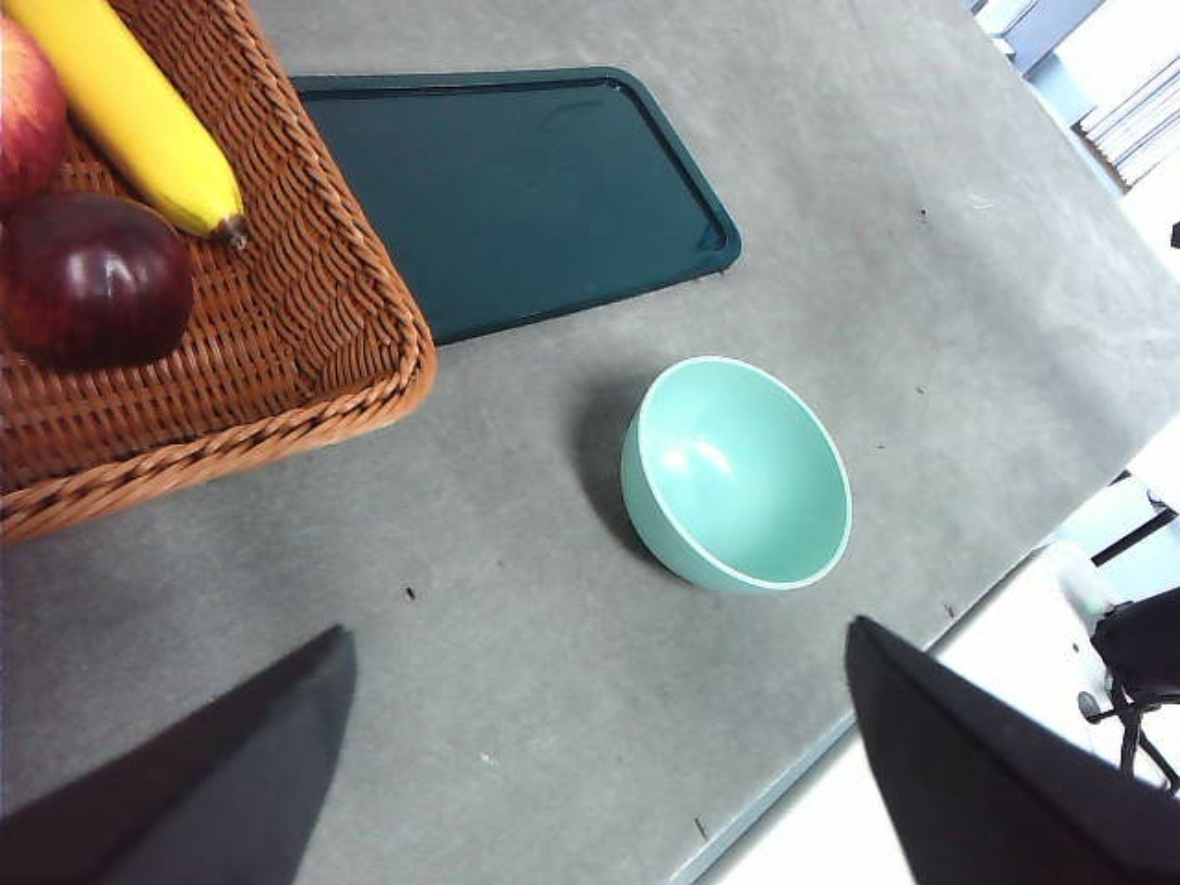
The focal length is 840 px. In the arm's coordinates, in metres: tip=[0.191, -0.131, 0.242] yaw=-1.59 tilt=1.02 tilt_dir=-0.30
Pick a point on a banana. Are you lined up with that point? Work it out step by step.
Banana: at (120, 96)
Where the gripper would land if lowered straight down: (347, 862)
Error right in the picture ≈ -0.143 m
Error up in the picture ≈ 0.253 m
Picture right, in the arm's axes = (cos(yaw), sin(yaw)) = (cos(-1.59), sin(-1.59)) = (-0.019, -1.000)
Picture up, in the arm's axes = (-sin(yaw), cos(yaw)) = (1.000, -0.019)
Move = error right × picture right + error up × picture up = -0.143 × (-0.019, -1.000) + 0.253 × (1.000, -0.019) = (0.256, 0.138) m
Goal = tip + move = (0.191, -0.131) + (0.256, 0.138) = (0.447, 0.007) m
Length of the move = √(0.256² + 0.138²) = 0.291 m
Lined up (within 0.02 m)? 0.291 ≥ 0.02, so no
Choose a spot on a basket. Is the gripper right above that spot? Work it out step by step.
Basket: at (305, 351)
Where the gripper would land if lowered straight down: (347, 862)
Error right in the picture ≈ -0.055 m
Error up in the picture ≈ 0.188 m
Picture right, in the arm's axes = (cos(yaw), sin(yaw)) = (cos(-1.59), sin(-1.59)) = (-0.019, -1.000)
Picture up, in the arm's axes = (-sin(yaw), cos(yaw)) = (1.000, -0.019)
Move = error right × picture right + error up × picture up = -0.055 × (-0.019, -1.000) + 0.188 × (1.000, -0.019) = (0.189, 0.051) m
Goal = tip + move = (0.191, -0.131) + (0.189, 0.051) = (0.380, -0.080) m
Length of the move = √(0.189² + 0.051²) = 0.196 m
Lined up (within 0.02 m)? 0.196 ≥ 0.02, so no
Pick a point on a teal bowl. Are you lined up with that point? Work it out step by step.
Teal bowl: at (734, 480)
Where the gripper would land if lowered straight down: (347, 862)
Error right in the picture ≈ 0.171 m
Error up in the picture ≈ 0.193 m
Picture right, in the arm's axes = (cos(yaw), sin(yaw)) = (cos(-1.59), sin(-1.59)) = (-0.019, -1.000)
Picture up, in the arm's axes = (-sin(yaw), cos(yaw)) = (1.000, -0.019)
Move = error right × picture right + error up × picture up = 0.171 × (-0.019, -1.000) + 0.193 × (1.000, -0.019) = (0.190, -0.175) m
Goal = tip + move = (0.191, -0.131) + (0.190, -0.175) = (0.381, -0.306) m
Length of the move = √(0.190² + (-0.175)²) = 0.258 m
Lined up (within 0.02 m)? 0.258 ≥ 0.02, so no
